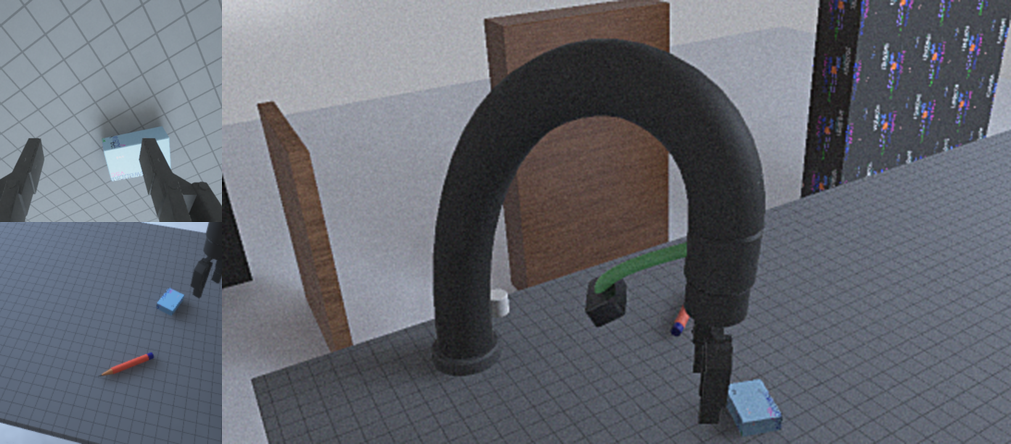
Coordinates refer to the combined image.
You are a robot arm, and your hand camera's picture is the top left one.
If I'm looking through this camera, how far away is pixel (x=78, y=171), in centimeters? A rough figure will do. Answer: The depth is 25 cm.
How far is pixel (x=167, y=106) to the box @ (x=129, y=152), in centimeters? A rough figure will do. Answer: Looks like 6 cm.
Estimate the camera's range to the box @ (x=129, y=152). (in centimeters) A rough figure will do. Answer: Around 22 cm.
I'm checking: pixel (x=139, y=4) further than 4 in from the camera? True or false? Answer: True
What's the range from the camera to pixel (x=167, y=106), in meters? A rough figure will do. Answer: It's roughly 0.22 m from the lens.
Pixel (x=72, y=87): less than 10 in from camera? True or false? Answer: True
